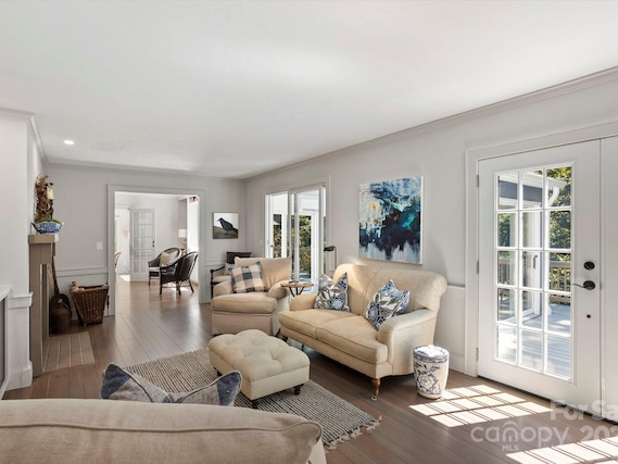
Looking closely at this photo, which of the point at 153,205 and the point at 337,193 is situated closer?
the point at 337,193

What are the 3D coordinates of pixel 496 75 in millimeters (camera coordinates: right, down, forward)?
(1320, -1097, 2452)

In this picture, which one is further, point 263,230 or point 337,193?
point 263,230

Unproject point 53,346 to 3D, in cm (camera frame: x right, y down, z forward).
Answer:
(-307, 137, 430)

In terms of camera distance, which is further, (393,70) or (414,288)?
(414,288)

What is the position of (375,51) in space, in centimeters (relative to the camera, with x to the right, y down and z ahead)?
(40, -109, 212)

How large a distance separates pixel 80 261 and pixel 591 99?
677 centimetres

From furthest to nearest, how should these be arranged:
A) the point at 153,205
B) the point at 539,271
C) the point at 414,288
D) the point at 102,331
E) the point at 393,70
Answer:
the point at 153,205
the point at 102,331
the point at 414,288
the point at 539,271
the point at 393,70

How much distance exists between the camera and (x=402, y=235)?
3.91 m

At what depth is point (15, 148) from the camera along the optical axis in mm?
3215

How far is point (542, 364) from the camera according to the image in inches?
111

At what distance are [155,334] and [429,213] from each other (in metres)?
3.79

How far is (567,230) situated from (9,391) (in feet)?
15.7

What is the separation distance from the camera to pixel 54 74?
2.48 meters

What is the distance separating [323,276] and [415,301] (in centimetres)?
123

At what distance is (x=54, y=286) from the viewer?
515cm

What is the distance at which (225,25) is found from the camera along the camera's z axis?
1.85 metres

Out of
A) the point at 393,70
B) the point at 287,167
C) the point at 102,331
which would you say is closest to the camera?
the point at 393,70

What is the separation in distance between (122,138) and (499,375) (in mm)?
4650

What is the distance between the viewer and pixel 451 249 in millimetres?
3458

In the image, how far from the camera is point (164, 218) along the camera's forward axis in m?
10.2

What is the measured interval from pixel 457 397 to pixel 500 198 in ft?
5.67

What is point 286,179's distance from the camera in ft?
19.8
